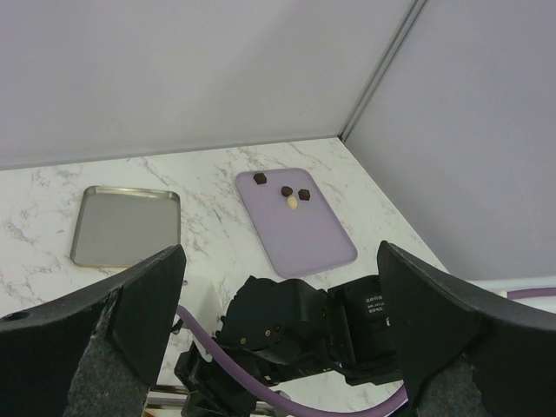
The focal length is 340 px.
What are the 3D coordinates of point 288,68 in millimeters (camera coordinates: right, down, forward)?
(14, -347, 828)

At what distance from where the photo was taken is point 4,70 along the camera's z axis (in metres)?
0.547

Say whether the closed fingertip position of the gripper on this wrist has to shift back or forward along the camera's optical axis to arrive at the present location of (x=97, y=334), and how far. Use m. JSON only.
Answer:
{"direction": "back", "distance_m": 0.069}

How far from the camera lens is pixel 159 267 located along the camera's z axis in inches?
4.71

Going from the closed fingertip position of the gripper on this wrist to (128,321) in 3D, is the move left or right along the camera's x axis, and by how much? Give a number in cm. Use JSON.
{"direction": "left", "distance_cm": 4.2}

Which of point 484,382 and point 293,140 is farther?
point 293,140

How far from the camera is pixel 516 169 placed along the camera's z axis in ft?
2.484

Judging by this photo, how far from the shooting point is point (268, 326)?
0.813 ft

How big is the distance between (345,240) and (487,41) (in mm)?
553

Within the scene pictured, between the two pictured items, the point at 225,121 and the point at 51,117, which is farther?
the point at 225,121

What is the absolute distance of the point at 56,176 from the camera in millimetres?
682

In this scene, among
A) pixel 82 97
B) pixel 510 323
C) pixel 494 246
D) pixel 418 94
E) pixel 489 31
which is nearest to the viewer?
pixel 510 323

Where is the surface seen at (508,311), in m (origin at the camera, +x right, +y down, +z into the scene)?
(0.050, 0.023, 0.075)

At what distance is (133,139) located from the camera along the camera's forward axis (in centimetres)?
76.6

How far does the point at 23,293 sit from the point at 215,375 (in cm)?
40.8

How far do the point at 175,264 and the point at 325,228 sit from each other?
0.709 m

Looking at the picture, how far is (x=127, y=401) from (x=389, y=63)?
1.051 meters

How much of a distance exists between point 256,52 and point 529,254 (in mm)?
769

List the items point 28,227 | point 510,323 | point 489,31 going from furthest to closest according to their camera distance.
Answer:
point 489,31 → point 28,227 → point 510,323

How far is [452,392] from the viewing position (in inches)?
3.32

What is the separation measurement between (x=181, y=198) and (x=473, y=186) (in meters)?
0.707

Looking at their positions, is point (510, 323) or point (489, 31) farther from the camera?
point (489, 31)

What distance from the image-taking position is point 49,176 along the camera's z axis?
2.219 feet

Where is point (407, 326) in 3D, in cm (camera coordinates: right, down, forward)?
(4.2, 3.9, 11.5)

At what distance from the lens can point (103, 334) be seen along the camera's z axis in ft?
0.272

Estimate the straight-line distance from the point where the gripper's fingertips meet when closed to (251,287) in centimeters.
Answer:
13.5

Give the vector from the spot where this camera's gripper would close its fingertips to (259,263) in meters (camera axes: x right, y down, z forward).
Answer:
(-0.047, 0.092, 0.557)
